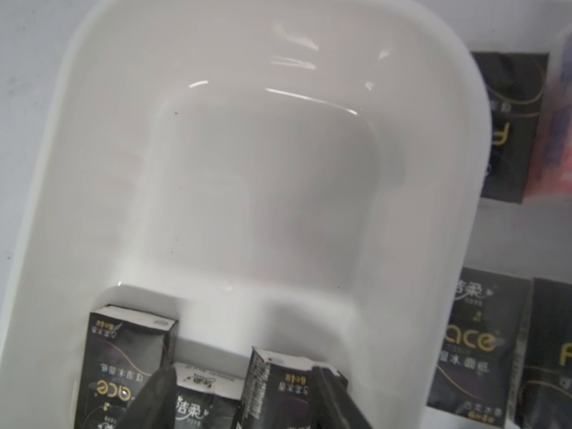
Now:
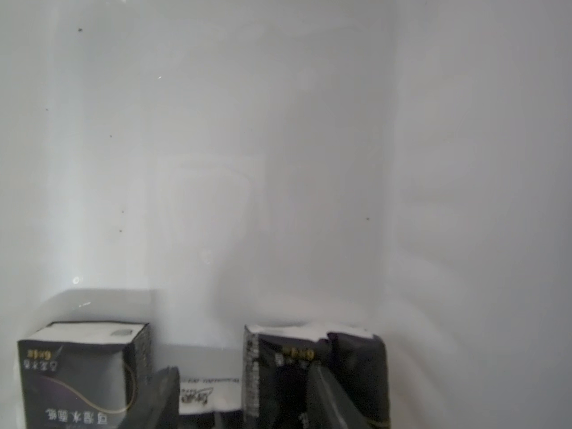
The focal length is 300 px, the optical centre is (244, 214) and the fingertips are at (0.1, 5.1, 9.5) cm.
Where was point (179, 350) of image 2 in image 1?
[195, 345]
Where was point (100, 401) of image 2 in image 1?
[141, 365]
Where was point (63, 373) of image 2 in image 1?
[119, 341]
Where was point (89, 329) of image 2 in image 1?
[137, 315]
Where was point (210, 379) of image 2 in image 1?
[214, 372]
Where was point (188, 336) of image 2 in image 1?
[203, 337]
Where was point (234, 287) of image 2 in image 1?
[243, 313]
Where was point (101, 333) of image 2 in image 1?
[147, 320]
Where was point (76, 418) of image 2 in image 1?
[121, 373]
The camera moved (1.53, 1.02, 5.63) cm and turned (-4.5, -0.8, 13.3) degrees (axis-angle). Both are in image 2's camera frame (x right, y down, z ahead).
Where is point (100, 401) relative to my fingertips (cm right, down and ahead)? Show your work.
Same point in image 1: (141, 365)
Lens distortion: small
Without the rotation = (141, 365) rotated by (4.5, 0.8, -13.3) degrees = (183, 354)
Disparity in x = 183 - 100 = 83 px
Pixels from centre = 183 - 244 = -61 px
Depth = (focal length × move right - pixels from centre × move ahead) / disparity = (300 × 1.53 - (-61) × 5.63) / 83 = (459 - (-343.43)) / 83 = 802.43 / 83 = 9.7 cm
Right of the camera ≈ -4.6 cm
Down from the camera ≈ 5.6 cm
From the fingertips = (right, down, depth) - fingertips = (-4.6, 5.6, 9.7) - (0.1, 5.1, 9.5) = (-4.7, 0.5, 0.2) cm
If I closed now, would that point be between the fingertips? maybe
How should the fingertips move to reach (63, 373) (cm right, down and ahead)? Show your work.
Same point in image 1: (119, 341)
Lens distortion: small
Without the rotation = (119, 341) rotated by (4.5, 0.8, -13.3) degrees = (156, 337)
Disparity in x = 156 - 63 = 93 px
Pixels from centre = 156 - 244 = -88 px
Depth = (focal length × move right - pixels from centre × move ahead) / disparity = (300 × 1.53 - (-88) × 5.63) / 93 = (459 - (-495.44)) / 93 = 954.44 / 93 = 10.3 cm
Right of the camera ≈ -6.2 cm
Down from the camera ≈ 5.1 cm
From the fingertips = (right, down, depth) - fingertips = (-6.2, 5.1, 10.3) - (0.1, 5.1, 9.5) = (-6.3, 0.0, 0.8) cm
If I closed now, would that point be between the fingertips? no
